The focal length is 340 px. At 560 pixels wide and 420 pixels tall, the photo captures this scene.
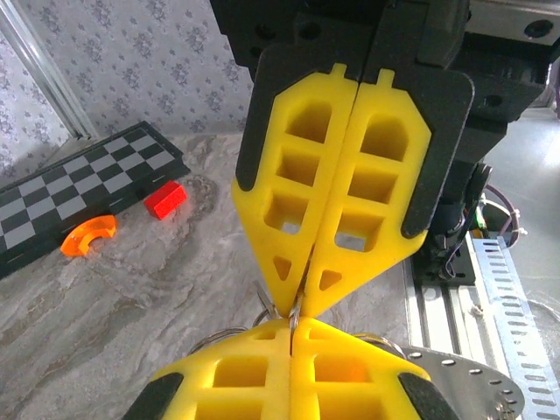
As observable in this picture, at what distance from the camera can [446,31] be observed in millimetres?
80

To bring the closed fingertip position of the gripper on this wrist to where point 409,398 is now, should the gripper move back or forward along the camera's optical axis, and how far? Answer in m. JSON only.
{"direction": "back", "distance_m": 0.037}

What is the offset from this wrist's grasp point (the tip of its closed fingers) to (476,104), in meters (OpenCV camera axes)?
(0.063, -0.070, 0.021)

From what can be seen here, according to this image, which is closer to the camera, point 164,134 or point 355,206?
point 355,206

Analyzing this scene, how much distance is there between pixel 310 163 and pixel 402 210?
2.6 centimetres

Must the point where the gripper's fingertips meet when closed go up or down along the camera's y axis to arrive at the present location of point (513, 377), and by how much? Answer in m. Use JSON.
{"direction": "down", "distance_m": 0.127}

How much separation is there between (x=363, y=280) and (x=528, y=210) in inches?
19.44

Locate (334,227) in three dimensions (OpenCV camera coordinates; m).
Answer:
(0.013, 0.004, 0.087)

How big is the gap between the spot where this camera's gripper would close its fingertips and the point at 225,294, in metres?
0.362

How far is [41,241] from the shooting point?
1.694ft

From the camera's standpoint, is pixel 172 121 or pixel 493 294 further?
pixel 172 121

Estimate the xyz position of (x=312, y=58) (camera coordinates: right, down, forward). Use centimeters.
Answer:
(0.7, -3.9, 8.7)

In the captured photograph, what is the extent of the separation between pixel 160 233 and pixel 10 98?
476 millimetres

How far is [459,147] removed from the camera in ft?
0.426

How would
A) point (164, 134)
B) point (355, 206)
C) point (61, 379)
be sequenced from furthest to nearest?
point (164, 134) → point (61, 379) → point (355, 206)

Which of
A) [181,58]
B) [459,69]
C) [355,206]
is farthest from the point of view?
[181,58]

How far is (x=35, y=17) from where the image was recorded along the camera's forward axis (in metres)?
0.678

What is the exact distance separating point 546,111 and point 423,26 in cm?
70.8

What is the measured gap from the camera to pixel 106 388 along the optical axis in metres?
0.375

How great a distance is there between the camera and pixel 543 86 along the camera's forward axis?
0.333ft

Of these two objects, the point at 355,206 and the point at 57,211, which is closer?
the point at 355,206

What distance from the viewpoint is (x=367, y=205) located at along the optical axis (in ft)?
0.279

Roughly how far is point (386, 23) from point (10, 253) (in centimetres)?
60.5

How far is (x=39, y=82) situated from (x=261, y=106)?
0.883 m

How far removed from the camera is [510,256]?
0.422m

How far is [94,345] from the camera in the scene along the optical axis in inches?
16.24

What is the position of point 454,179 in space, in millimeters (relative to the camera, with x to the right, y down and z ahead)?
(177, -32, 355)
